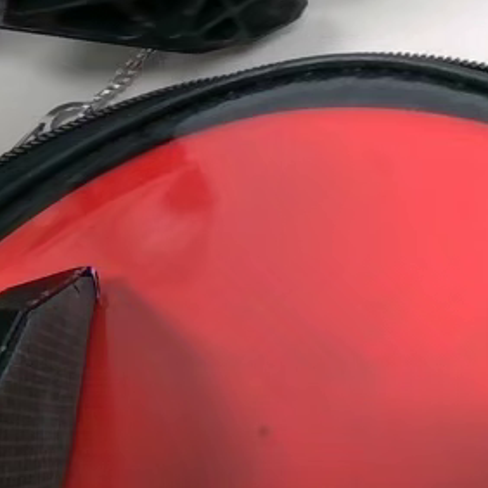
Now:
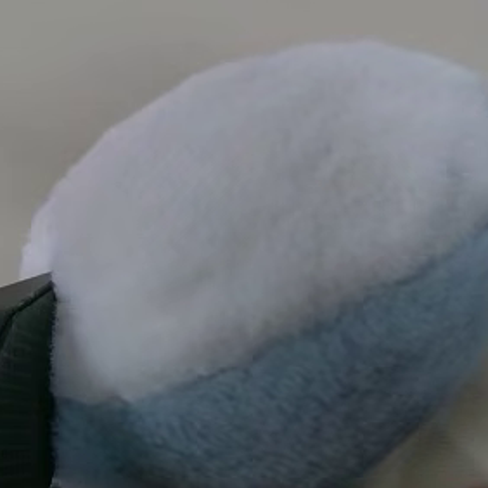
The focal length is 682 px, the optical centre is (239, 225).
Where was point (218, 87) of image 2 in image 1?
out of view
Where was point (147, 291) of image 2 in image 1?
out of view
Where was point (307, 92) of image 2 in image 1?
out of view
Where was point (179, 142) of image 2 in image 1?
out of view
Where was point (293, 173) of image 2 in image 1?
out of view
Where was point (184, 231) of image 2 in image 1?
out of view
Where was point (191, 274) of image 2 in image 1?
out of view
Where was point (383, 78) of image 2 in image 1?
out of view
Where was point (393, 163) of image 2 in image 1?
out of view
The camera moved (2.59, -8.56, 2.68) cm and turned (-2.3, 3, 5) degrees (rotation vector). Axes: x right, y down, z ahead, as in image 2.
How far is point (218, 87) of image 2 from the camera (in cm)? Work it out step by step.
In image 1: out of view, so can't triangulate
Estimated depth ≈ 9.8 cm
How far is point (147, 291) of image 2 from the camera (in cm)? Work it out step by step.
In image 1: out of view, so can't triangulate
Estimated depth ≈ 8.5 cm
